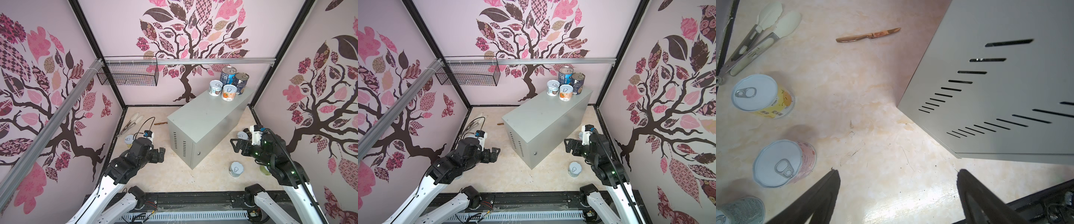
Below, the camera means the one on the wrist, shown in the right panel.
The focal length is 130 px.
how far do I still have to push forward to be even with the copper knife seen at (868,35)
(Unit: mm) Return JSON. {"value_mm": 393}
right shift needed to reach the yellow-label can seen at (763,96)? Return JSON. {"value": false}
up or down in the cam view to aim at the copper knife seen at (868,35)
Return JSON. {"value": "up"}
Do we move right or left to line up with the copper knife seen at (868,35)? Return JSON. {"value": "left"}
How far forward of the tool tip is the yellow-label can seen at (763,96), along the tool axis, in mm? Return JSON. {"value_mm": 171}
